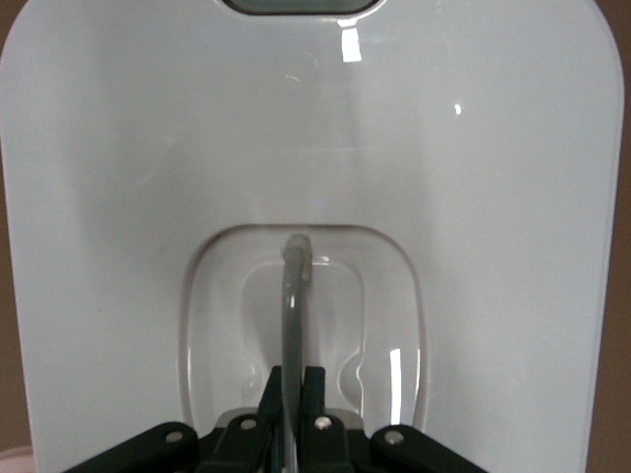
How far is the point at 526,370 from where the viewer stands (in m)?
0.16

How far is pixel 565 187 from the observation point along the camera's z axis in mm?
150

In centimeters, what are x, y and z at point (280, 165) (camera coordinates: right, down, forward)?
(-1.3, -2.6, 15.5)

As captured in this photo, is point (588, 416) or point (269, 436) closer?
point (269, 436)

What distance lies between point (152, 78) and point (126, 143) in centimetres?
2.5

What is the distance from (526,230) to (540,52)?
0.06 m

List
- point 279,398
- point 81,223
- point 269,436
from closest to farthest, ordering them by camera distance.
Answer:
point 269,436, point 279,398, point 81,223

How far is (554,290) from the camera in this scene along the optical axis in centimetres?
15.6

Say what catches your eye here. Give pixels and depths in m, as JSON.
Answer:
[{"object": "handle", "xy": [294, 296], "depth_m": 0.158}, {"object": "lid", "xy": [463, 197], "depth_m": 0.153}]

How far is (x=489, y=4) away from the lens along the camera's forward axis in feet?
0.46

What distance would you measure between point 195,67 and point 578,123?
13.5cm

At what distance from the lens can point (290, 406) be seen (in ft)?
0.46

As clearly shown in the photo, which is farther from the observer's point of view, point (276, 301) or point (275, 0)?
point (276, 301)

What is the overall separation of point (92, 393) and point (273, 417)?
0.09 metres

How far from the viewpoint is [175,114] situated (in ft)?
0.51

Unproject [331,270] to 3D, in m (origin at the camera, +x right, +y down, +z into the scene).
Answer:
(0.006, 0.013, 0.163)

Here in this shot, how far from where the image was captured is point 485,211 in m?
0.15

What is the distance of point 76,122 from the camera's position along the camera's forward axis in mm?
156
